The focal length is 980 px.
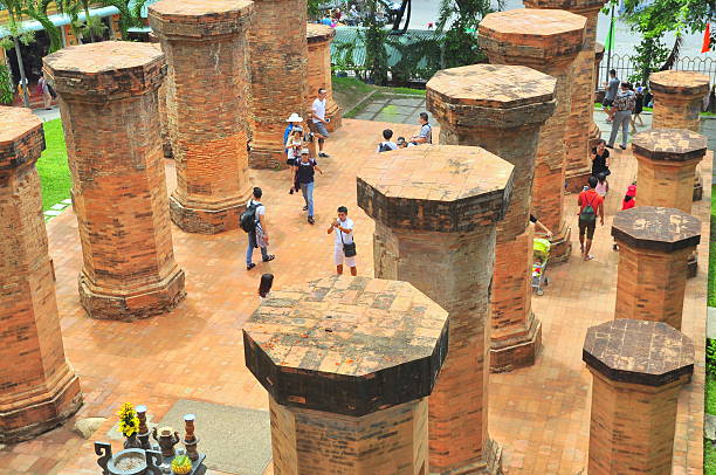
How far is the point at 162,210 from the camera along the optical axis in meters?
14.3

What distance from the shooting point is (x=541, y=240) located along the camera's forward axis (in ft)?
48.7

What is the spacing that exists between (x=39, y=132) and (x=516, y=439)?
6.56 meters

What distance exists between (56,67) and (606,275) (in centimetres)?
892

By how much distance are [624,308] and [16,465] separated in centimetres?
768

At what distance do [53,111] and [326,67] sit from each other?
8.74m

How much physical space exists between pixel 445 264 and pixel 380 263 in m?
0.73

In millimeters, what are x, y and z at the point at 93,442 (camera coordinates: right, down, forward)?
(-3119, 2417, 11562)

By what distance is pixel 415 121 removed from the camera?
78.8 feet

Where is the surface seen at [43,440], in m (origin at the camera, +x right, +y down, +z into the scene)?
(-3.74, 2.41, 11.68)

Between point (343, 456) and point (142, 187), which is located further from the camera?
point (142, 187)

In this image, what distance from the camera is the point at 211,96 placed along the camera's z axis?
16391 mm

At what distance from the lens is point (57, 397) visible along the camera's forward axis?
1184 centimetres

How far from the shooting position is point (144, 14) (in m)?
32.7

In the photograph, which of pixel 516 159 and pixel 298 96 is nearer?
pixel 516 159

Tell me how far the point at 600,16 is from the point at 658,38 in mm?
17383

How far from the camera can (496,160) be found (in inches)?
383

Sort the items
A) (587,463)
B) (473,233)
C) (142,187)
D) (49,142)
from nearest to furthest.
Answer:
(473,233)
(587,463)
(142,187)
(49,142)

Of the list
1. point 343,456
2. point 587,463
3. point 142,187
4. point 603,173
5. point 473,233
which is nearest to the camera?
point 343,456

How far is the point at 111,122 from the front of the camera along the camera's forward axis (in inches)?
517

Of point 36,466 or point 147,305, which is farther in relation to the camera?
point 147,305

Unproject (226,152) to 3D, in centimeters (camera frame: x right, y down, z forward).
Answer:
(-227, -146, 1695)

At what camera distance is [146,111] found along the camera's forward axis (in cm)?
1352
